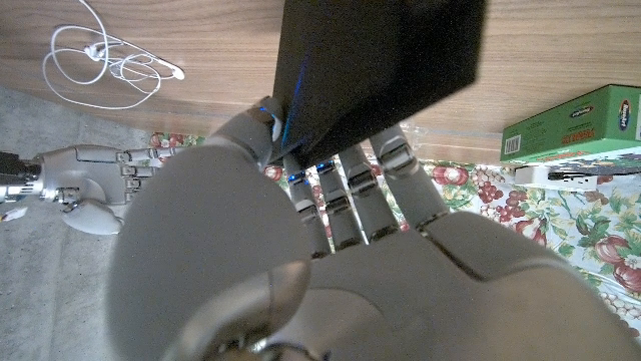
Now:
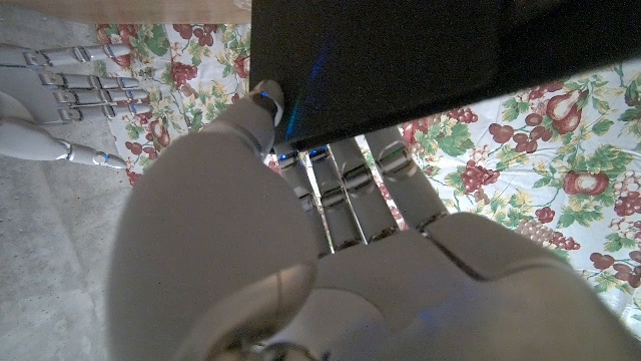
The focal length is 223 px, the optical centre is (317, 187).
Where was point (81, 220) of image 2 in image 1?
[73, 298]
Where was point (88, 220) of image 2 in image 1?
[79, 299]
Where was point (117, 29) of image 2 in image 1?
[168, 136]
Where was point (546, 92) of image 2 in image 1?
[512, 217]
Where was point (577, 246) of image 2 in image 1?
out of view
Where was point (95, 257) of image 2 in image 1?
[69, 344]
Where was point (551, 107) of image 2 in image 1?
[519, 229]
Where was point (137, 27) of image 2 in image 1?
[185, 136]
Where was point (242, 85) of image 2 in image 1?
hidden
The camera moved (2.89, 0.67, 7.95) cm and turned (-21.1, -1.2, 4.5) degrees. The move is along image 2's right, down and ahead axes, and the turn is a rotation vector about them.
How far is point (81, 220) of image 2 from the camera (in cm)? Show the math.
Match in image 1: (73, 298)
Lens distortion: small, but non-square pixels can throw off triangulation
Depth ≈ 76.2 cm
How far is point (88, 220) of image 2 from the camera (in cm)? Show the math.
Match in image 1: (79, 299)
Lens distortion: small, but non-square pixels can throw off triangulation
Depth ≈ 78.2 cm
